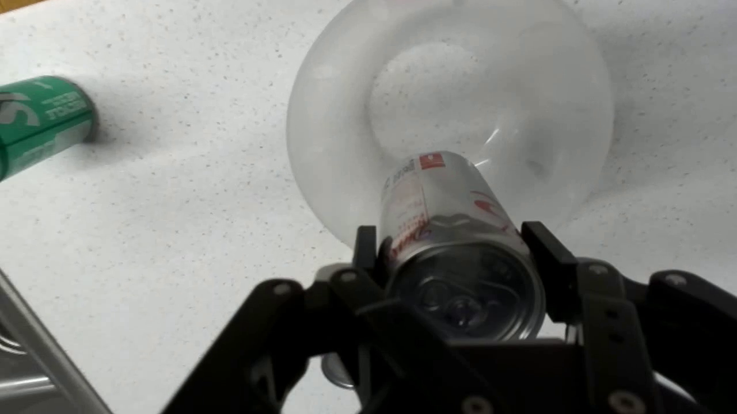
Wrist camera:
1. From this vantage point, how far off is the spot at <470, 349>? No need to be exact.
The depth is 4 in.
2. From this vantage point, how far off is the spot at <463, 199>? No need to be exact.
The depth is 6 in.
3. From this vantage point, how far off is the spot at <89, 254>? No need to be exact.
The depth is 17 in.
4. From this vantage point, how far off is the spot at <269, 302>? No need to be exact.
The depth is 4 in.
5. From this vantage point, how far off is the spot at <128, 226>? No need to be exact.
The depth is 16 in.
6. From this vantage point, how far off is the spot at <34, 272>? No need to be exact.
The depth is 17 in.
